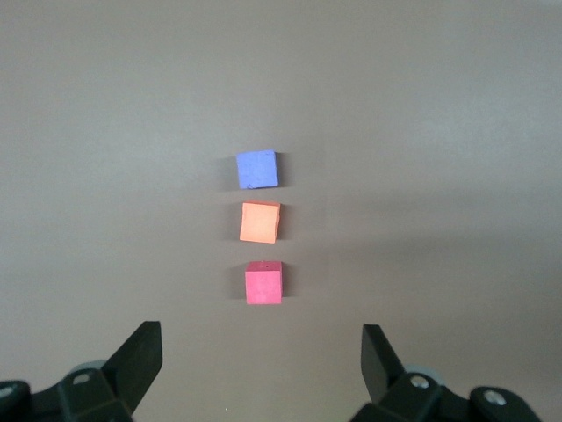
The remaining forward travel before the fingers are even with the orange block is 41 cm.
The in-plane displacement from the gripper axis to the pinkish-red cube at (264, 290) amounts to 2 cm left and 11 cm down.
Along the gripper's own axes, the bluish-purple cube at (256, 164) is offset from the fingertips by 3 cm left, 11 cm up and 40 cm forward.
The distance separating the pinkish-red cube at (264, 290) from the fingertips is 43 cm.
